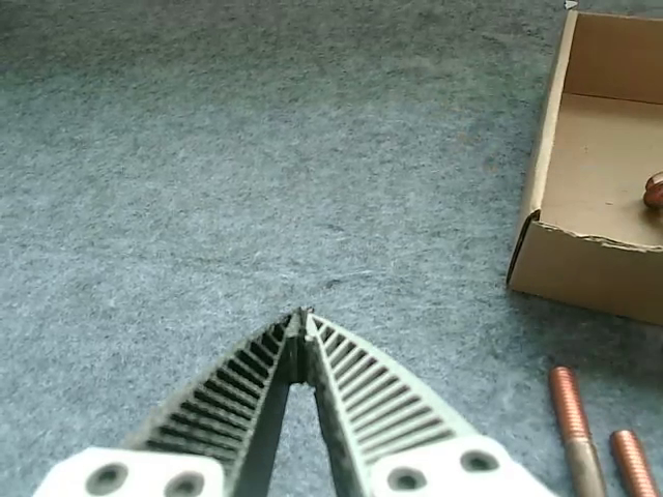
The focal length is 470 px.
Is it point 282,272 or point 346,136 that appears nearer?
point 282,272

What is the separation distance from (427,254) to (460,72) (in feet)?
0.503

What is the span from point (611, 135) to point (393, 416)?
0.239 meters

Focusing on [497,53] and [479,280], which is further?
[497,53]

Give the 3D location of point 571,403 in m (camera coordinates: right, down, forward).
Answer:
(0.088, 0.057, 0.172)

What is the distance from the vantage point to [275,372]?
0.107 m

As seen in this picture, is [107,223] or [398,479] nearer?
[398,479]

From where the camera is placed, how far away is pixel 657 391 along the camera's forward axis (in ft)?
0.581

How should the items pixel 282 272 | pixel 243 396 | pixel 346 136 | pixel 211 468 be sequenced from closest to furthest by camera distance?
pixel 211 468 → pixel 243 396 → pixel 282 272 → pixel 346 136

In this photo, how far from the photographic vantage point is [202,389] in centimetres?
9.4

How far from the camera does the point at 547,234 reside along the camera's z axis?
0.171 m

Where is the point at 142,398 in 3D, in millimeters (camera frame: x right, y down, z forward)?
(-83, 66, 205)

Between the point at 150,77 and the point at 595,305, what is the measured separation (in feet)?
1.130

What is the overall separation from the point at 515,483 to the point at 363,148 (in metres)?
0.234

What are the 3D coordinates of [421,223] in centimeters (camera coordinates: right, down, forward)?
(4.7, -1.3, 24.3)

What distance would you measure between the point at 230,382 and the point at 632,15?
0.377 meters

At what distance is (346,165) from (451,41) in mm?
140

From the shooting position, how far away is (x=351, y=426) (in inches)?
3.51

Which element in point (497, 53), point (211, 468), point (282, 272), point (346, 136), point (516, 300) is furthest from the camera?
point (497, 53)

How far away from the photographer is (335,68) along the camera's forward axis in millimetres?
340

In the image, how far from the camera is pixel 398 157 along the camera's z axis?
275 mm

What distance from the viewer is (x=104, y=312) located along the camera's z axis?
0.777 ft

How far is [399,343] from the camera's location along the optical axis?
0.668 ft
